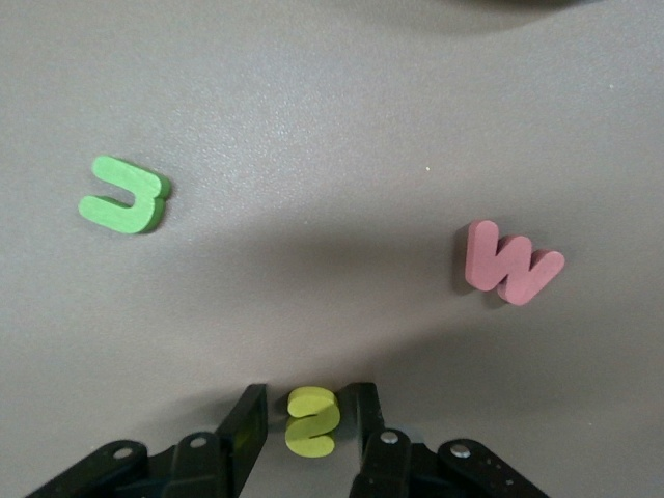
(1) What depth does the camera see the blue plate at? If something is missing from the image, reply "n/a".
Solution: n/a
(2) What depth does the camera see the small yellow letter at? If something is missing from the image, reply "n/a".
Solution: 148mm
